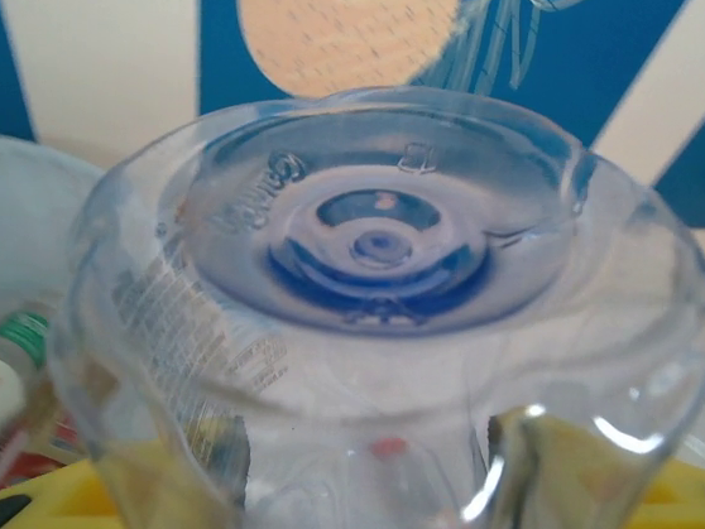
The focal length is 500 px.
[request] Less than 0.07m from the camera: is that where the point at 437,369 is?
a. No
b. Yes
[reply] a
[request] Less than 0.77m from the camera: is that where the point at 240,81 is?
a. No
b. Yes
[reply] b
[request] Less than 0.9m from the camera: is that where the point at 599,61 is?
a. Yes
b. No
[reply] a
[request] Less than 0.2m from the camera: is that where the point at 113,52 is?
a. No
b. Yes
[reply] a
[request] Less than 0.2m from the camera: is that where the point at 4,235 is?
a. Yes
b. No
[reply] b
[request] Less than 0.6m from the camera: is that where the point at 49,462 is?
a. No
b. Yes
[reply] b
